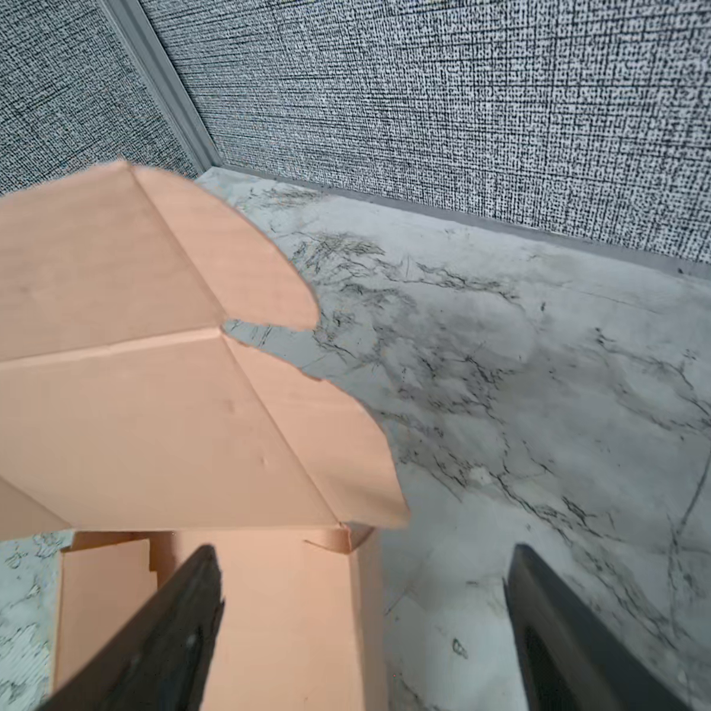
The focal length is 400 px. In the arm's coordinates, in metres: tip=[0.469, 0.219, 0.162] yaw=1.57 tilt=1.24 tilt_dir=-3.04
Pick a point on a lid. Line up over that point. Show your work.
Lid: pixel (91, 418)
Going straight down, the gripper lands at: (440, 659)
Error right in the picture ≈ -0.092 m
Error up in the picture ≈ 0.047 m
Picture right, in the arm's axes = (cos(yaw), sin(yaw)) = (cos(1.57), sin(1.57)) = (0.001, 1.000)
Picture up, in the arm's axes = (-sin(yaw), cos(yaw)) = (-1.000, 0.001)
Move = error right × picture right + error up × picture up = -0.092 × (0.001, 1.000) + 0.047 × (-1.000, 0.001) = (-0.047, -0.092) m
Goal = tip + move = (0.469, 0.219) + (-0.047, -0.092) = (0.422, 0.127) m
Length of the move = √((-0.047)² + (-0.092)²) = 0.103 m
Lined up to begin with (within 0.02 m)? 0.103 ≥ 0.02, so no
